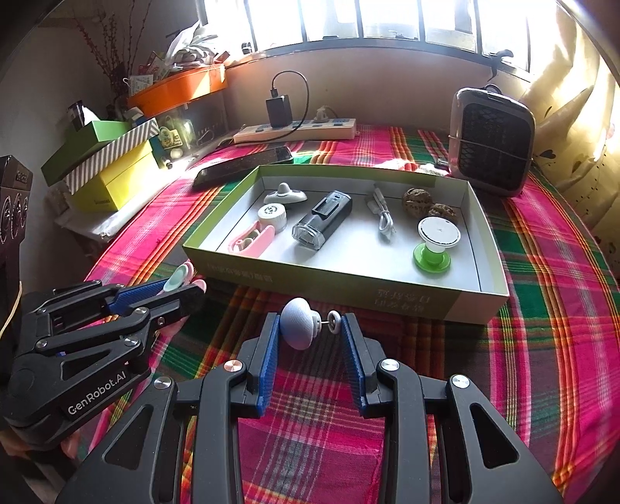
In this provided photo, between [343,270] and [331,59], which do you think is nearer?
[343,270]

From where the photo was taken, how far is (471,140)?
0.686 ft

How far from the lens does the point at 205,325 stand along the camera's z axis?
0.541ft

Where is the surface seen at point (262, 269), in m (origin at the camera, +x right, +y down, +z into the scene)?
(-0.031, 0.006, 0.157)

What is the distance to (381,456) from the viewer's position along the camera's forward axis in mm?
91

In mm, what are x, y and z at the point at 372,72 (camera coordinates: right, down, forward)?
(144, -419, 398)

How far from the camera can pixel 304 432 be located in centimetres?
10.7

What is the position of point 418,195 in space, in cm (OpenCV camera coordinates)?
(10.2, -6.0, 19.8)

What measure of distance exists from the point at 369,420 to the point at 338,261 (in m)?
0.121

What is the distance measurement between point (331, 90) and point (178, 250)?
0.493 meters

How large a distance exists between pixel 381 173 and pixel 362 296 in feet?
0.472

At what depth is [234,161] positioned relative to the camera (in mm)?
361

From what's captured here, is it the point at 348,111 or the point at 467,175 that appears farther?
the point at 348,111

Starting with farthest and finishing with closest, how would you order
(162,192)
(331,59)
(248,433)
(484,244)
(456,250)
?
(331,59) → (162,192) → (456,250) → (484,244) → (248,433)

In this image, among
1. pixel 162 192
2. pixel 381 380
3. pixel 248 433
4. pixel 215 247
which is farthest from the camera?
pixel 162 192

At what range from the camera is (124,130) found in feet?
1.118

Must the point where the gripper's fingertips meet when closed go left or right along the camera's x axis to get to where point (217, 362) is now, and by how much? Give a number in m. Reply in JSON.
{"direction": "left", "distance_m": 0.062}

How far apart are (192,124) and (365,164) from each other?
44.6cm

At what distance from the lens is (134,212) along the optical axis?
35.5cm

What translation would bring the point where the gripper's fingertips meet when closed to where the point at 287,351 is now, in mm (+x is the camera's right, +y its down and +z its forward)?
(-15, 22, 15)

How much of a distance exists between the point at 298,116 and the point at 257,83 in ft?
0.503

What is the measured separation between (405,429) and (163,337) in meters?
0.182

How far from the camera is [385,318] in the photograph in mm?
151

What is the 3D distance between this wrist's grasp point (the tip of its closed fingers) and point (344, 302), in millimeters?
36

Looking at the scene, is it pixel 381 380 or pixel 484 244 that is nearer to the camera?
pixel 381 380

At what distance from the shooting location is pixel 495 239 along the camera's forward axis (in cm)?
18.6

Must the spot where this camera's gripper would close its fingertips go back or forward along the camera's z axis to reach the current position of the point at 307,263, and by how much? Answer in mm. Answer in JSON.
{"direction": "forward", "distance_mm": 63}
